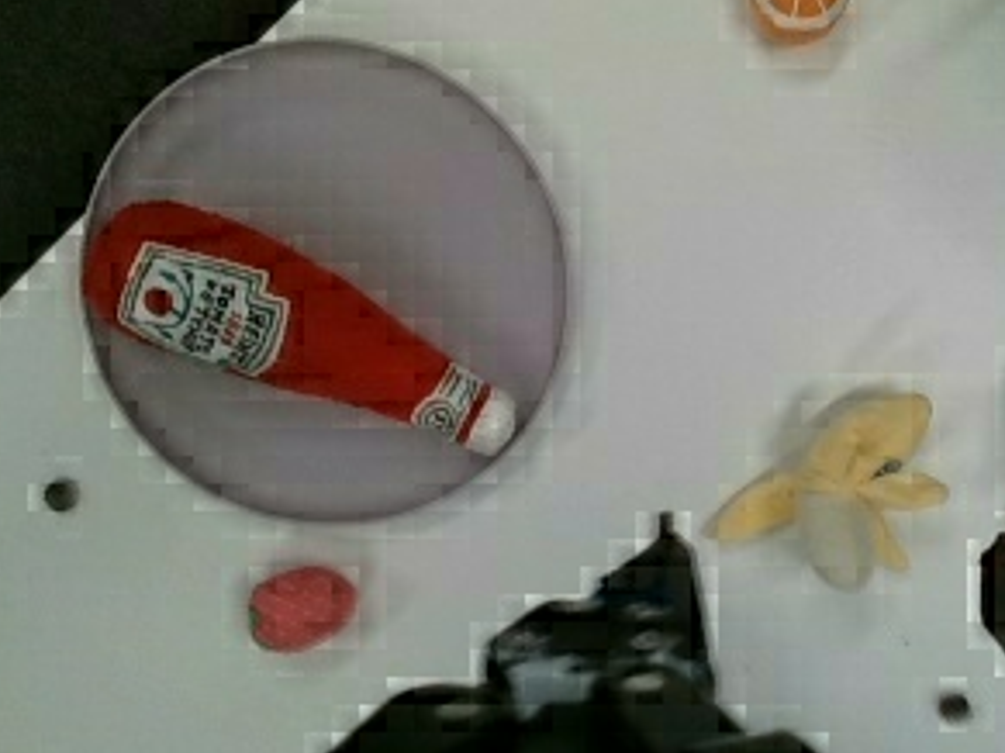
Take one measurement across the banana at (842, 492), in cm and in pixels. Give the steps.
Real span ≈ 8.2 cm
Endpoints: (802, 447), (906, 563)
Span in the image = √((906 - 802)² + (563 - 447)²) = 156 px
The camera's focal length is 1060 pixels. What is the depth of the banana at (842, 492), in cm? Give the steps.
Depth = focal length × real span / span in the image = 1060 × 8.2 / 156 = 55.7 cm
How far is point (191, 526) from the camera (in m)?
0.567
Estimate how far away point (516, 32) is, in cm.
57.1
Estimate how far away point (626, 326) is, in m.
0.563
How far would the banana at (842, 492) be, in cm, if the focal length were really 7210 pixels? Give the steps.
Depth = focal length × real span / span in the image = 7210 × 8.2 / 156 = 379.0 cm
